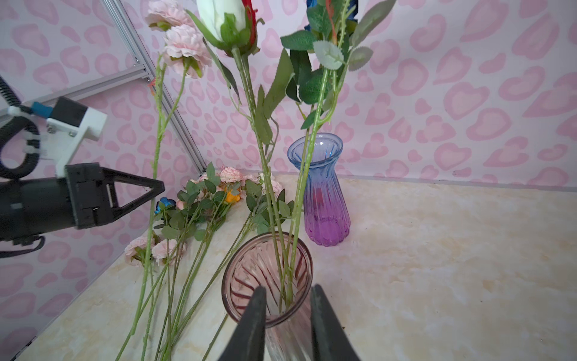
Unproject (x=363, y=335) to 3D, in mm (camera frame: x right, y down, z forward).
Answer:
(123, 231, 324)

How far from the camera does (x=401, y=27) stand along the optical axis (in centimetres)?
40.3

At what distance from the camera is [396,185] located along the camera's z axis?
54.7 centimetres

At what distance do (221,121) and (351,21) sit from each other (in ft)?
2.086

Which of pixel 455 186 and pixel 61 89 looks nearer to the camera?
pixel 455 186

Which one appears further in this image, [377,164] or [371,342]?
[377,164]

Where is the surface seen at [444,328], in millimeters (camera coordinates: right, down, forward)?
(240, 209, 306)

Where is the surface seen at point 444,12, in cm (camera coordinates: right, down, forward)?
(29.0, -28.9, 36.9)

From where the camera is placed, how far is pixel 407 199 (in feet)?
1.652

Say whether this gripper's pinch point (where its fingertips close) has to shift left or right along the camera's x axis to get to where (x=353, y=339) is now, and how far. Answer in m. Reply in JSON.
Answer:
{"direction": "right", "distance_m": 0.108}

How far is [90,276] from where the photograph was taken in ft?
2.008

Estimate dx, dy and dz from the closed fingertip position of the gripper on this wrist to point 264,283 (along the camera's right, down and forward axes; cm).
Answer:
(-2.6, 6.8, 15.6)

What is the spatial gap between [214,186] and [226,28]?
1.658 feet

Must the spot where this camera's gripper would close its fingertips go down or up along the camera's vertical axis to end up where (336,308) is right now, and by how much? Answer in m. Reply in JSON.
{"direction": "down", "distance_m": 0.162}

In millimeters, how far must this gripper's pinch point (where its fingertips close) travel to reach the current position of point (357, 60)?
184

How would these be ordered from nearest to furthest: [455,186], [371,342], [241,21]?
[241,21] < [371,342] < [455,186]

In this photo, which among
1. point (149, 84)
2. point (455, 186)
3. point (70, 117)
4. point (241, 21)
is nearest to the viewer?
point (241, 21)

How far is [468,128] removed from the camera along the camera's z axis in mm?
455

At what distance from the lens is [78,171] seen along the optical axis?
0.216 m

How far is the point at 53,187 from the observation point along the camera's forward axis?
21.4 cm

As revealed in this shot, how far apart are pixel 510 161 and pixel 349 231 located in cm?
40.1

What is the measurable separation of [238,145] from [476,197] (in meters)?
0.708

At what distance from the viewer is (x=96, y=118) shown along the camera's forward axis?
0.251 metres

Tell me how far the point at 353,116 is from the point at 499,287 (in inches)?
16.64

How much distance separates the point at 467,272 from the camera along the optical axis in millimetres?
353

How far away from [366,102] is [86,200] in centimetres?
54.9

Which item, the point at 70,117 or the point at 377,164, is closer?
the point at 70,117
